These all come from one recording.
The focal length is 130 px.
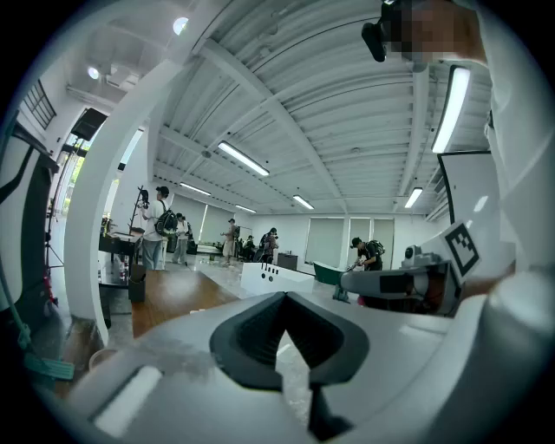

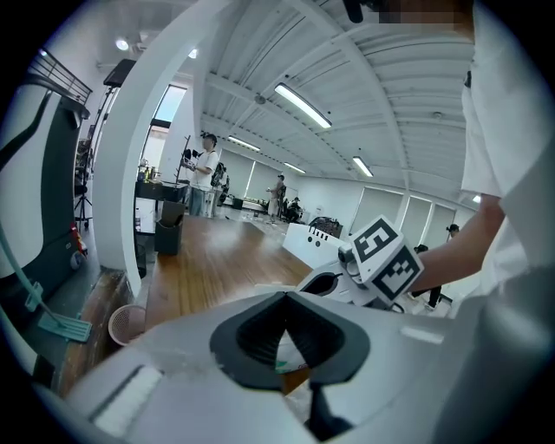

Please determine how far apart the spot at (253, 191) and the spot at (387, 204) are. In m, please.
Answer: Estimated: 4.78 meters.
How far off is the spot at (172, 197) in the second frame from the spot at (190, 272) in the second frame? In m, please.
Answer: roughly 1.11 meters
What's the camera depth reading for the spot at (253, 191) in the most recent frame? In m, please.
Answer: The camera is 4.98 meters from the spot at (253, 191) in the most recent frame.
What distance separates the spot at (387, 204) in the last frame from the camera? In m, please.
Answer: About 3.50 meters from the camera.
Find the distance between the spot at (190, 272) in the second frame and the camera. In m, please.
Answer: Looks like 0.32 meters.
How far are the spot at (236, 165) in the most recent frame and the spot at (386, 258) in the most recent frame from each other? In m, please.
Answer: Around 5.49 meters, point to point.
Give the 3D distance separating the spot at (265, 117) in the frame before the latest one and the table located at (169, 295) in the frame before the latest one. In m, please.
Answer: Around 2.30 meters.
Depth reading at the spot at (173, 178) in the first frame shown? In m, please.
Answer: Its depth is about 3.86 meters.
